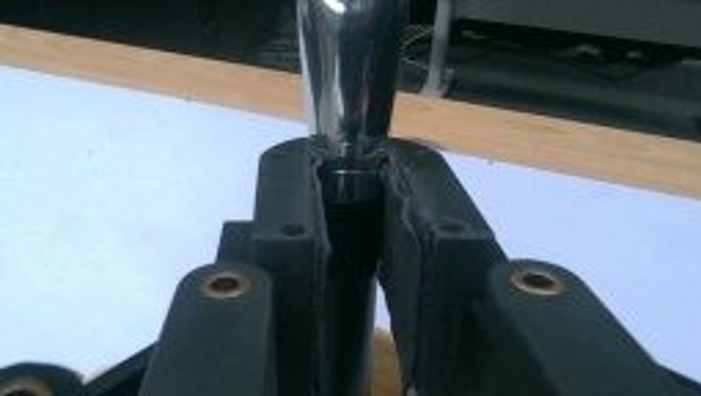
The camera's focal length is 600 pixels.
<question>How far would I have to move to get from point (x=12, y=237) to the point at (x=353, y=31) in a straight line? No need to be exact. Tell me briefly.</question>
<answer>Close to 27 cm.</answer>
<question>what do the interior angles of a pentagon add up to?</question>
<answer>The interior angles of a pentagon add up to 540 degrees.</answer>
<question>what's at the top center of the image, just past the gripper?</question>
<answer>It's a shiny, silver, metallic-looking object with a rounded shape.</answer>
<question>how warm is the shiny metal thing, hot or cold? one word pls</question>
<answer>Unknown</answer>
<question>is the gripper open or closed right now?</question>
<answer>The gripper is nearly closed, with its jaws around something and a narrow gap between them.</answer>
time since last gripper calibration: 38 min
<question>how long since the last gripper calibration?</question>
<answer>38 minutes</answer>
